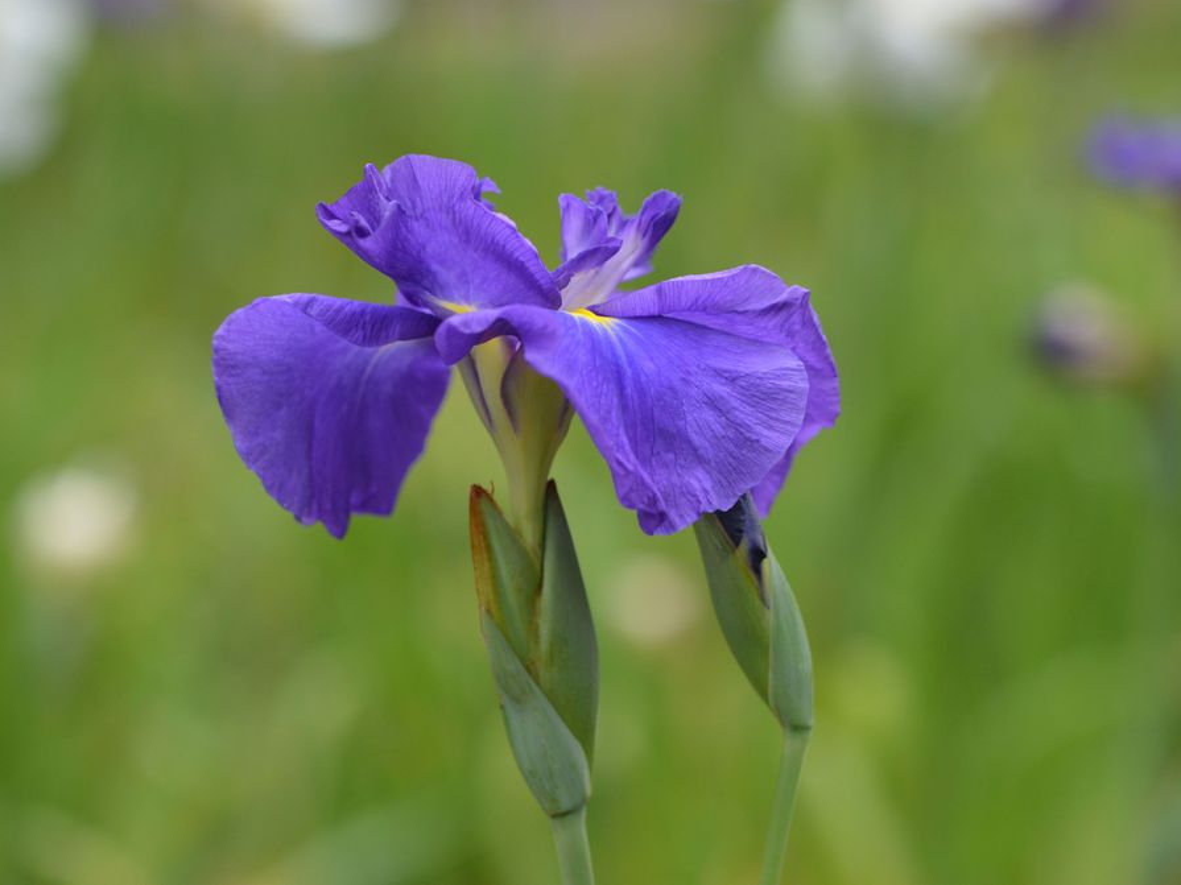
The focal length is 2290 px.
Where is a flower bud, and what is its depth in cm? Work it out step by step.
Pixel: (758, 612)
Edge pixels: (719, 512), (801, 731)
Size in pixels = sqrt((801 - 719)**2 + (731 - 512)**2) = 234 px
Real size ~ 4.8 cm
Distance from the camera = focal length * real size / size in pixels = 2290 * 4.8 / 234 = 47.0 cm
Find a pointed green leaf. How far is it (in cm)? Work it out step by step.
Pixel: (568, 631)
Edge pixels: (548, 482), (590, 757)
Size in pixels = sqrt((590 - 548)**2 + (757 - 482)**2) = 278 px
Real size ~ 5.6 cm
Distance from the camera = focal length * real size / size in pixels = 2290 * 5.6 / 278 = 46.1 cm
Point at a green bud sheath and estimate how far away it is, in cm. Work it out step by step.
Pixel: (539, 648)
Edge pixels: (484, 489), (568, 813)
Size in pixels = sqrt((568 - 484)**2 + (813 - 489)**2) = 335 px
Real size ~ 6.7 cm
Distance from the camera = focal length * real size / size in pixels = 2290 * 6.7 / 335 = 45.8 cm
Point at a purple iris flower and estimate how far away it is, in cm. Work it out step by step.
Pixel: (523, 355)
Edge pixels: (214, 346), (831, 369)
Size in pixels = sqrt((831 - 214)**2 + (369 - 346)**2) = 617 px
Real size ~ 12.2 cm
Distance from the camera = focal length * real size / size in pixels = 2290 * 12.2 / 617 = 45.3 cm
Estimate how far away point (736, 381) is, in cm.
45.0
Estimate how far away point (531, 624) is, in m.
0.465
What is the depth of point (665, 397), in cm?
44.6
